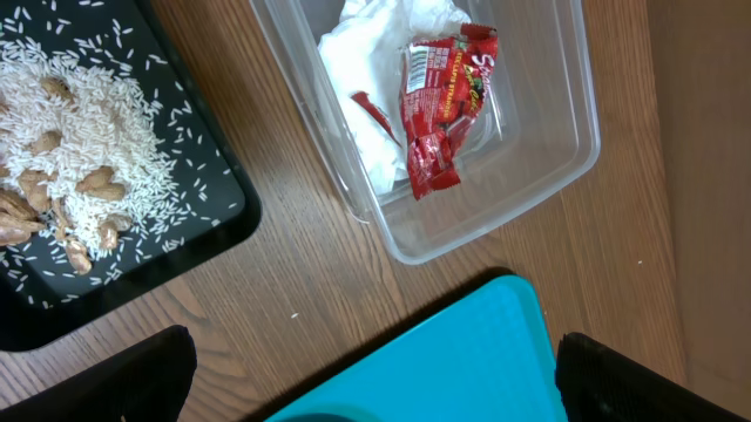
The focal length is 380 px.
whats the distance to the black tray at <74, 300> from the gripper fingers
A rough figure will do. roughly 285 mm
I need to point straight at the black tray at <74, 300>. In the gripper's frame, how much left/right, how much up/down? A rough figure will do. left by 220 mm, down by 106 mm
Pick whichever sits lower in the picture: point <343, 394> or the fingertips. point <343, 394>
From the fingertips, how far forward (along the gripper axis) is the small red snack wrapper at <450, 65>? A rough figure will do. roughly 216 mm
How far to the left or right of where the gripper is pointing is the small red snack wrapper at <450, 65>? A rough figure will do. right by 51 mm
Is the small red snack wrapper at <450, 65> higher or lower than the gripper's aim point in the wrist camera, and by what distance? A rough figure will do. up by 48 mm
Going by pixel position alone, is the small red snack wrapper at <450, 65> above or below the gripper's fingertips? above
